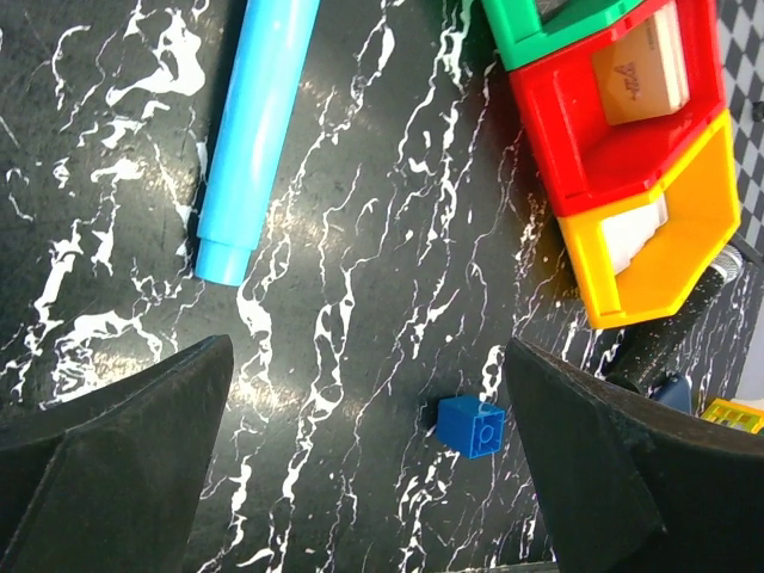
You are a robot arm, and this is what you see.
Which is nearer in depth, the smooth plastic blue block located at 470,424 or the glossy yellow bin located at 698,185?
smooth plastic blue block
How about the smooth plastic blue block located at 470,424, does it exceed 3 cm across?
yes
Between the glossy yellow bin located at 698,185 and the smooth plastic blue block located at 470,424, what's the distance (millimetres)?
334
